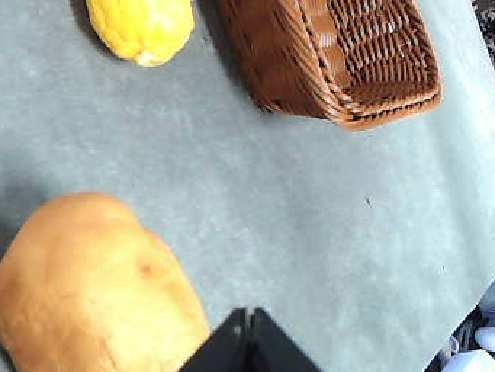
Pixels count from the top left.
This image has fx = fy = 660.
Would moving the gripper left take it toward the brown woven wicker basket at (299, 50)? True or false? false
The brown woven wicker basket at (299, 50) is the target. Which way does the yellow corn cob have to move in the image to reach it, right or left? right
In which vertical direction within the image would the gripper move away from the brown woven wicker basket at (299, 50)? down
